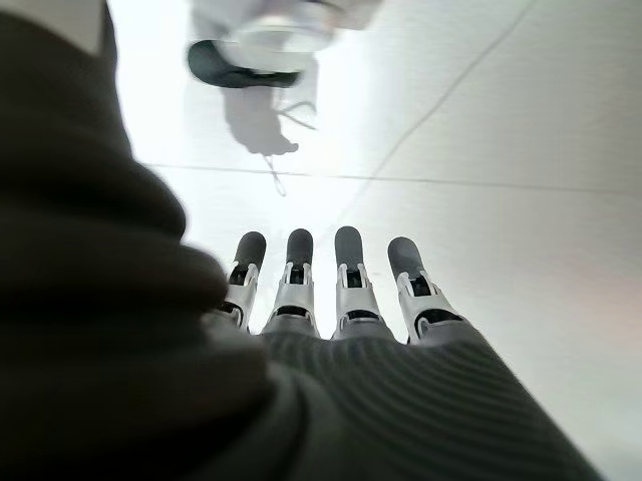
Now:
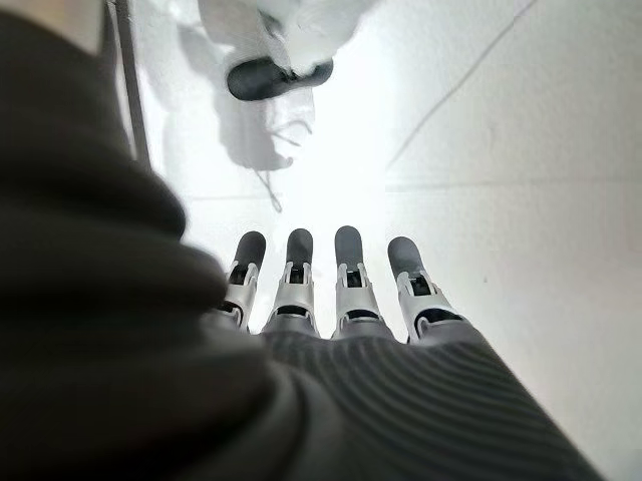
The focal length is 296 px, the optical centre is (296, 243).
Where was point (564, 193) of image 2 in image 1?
[458, 201]
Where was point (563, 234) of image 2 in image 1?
[454, 240]
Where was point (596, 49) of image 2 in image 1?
[505, 59]
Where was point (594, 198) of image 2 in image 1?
[487, 209]
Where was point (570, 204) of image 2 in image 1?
[463, 212]
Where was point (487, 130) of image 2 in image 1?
[389, 129]
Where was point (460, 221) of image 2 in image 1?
[358, 217]
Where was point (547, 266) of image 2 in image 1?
[437, 268]
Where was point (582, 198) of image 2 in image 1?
[475, 208]
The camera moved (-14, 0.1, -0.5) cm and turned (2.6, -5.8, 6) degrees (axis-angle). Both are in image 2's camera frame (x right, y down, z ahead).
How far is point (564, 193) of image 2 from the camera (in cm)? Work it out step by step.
Match in image 1: (458, 201)
Lens distortion: small
Corrected for the turn = (458, 201) rotated by (-2.6, 5.8, -6) degrees = (493, 193)
Shift in x = 493 - 564 = -71 px
Pixels from centre = 493 - 296 = 197 px
Depth = (focal length * move right - pixels from centre * move ahead) / shift = (296 * (-14) - 197 * (-0.5)) / (-71) = (-4144 - (-98.5)) / (-71) = -4045.5 / (-71) = 57.0 cm
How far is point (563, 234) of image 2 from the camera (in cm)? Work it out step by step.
Match in image 1: (454, 240)
Lens distortion: small
Corrected for the turn = (454, 240) rotated by (-2.6, 5.8, -6) degrees = (494, 234)
Shift in x = 494 - 563 = -69 px
Pixels from centre = 494 - 296 = 198 px
Depth = (focal length * move right - pixels from centre * move ahead) / shift = (296 * (-14) - 198 * (-0.5)) / (-69) = (-4144 - (-99)) / (-69) = -4045 / (-69) = 58.6 cm
